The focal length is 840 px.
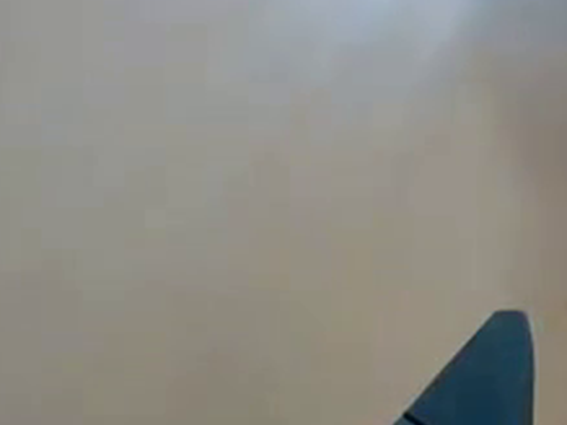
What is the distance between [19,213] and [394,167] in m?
0.104

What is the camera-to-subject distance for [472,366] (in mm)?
84

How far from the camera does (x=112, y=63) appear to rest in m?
0.260

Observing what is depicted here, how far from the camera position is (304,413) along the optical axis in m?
0.213

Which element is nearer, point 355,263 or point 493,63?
point 355,263

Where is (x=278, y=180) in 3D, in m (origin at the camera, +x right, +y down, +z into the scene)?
(0.000, -0.009, 0.251)

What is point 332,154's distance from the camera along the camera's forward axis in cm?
26.1

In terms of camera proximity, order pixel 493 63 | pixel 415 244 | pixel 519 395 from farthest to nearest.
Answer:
pixel 493 63 > pixel 415 244 > pixel 519 395

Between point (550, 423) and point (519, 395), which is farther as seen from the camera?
point (550, 423)

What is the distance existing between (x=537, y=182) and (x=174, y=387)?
0.449 ft

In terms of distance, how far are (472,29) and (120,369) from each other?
179mm

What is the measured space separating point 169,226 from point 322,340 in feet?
0.163

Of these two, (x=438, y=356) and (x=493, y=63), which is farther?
(x=493, y=63)

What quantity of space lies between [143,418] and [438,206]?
0.351 ft

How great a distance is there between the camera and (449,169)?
26.9 centimetres

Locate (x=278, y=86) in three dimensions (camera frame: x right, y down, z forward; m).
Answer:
(0.000, -0.039, 0.271)

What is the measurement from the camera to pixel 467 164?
0.894 feet

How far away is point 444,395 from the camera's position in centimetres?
7.8

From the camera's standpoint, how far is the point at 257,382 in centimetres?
21.6

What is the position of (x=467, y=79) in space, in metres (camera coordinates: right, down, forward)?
(0.065, -0.047, 0.295)

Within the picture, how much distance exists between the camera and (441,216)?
0.258 meters

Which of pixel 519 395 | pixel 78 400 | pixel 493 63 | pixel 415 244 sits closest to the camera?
pixel 519 395
